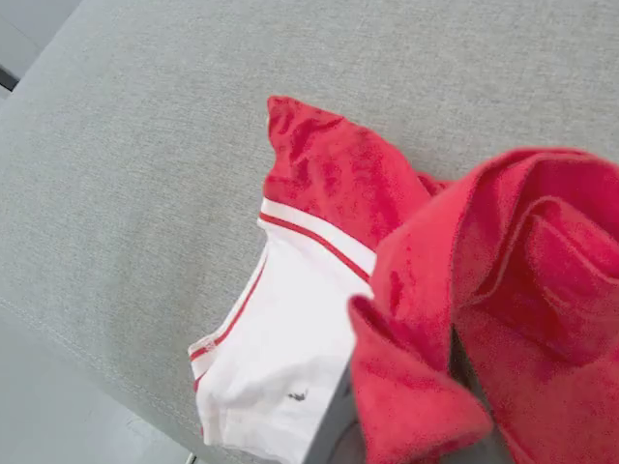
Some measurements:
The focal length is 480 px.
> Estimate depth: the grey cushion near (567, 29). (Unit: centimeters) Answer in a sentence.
From the viewpoint of this photo, the grey cushion near (567, 29) is 23.8 cm away.
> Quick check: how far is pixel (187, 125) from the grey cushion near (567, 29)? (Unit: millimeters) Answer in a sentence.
From pixel (187, 125) to the grey cushion near (567, 29) it is 258 mm.
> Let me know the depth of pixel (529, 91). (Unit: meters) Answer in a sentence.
In this image, the depth of pixel (529, 91) is roughly 0.228 m.
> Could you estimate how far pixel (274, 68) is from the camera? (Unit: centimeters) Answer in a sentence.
Relative to the camera, pixel (274, 68) sits at a depth of 35.8 cm.
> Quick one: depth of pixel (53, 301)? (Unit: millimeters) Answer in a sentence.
Seen from the camera, pixel (53, 301) lies at a depth of 358 mm.
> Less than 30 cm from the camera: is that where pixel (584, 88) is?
yes
